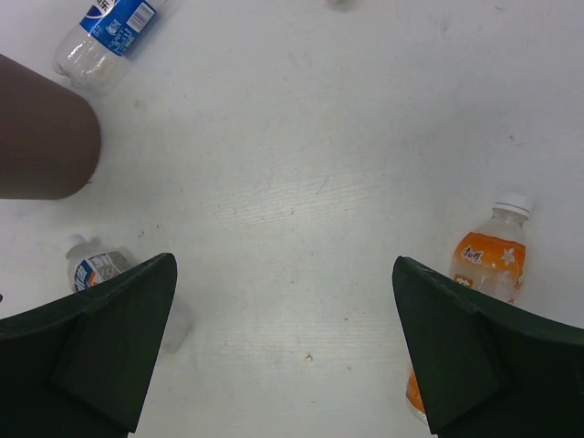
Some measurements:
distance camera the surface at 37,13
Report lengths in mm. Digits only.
538
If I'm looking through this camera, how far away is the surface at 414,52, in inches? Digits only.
15.3
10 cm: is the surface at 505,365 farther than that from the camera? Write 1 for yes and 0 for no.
0
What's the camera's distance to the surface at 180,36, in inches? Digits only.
18.5
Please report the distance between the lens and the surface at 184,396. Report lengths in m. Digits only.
0.444
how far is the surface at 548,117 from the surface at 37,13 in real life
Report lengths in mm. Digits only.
697
